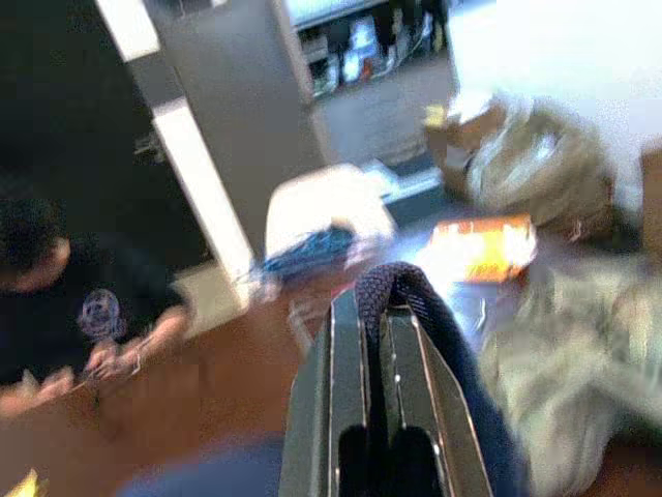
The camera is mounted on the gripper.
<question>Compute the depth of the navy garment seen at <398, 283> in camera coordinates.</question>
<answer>The camera is 10.4 centimeters from the navy garment seen at <398, 283>.</answer>
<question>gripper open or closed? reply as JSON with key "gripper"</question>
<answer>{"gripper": "closed"}</answer>
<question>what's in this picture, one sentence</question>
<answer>A blurry, tilted view of a cluttered room, with a gripper and dark fabric in front, a person in a dark top on the left, a pale chair with blue material on it, an orange package and piles of cloth on the right.</answer>
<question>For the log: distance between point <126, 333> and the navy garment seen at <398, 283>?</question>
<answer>It comes to 102.4 centimeters.</answer>
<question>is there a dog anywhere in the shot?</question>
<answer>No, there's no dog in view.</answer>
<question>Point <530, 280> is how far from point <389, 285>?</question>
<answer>Just about 44.3 centimeters.</answer>
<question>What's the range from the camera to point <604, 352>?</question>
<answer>Looks like 30.2 centimeters.</answer>
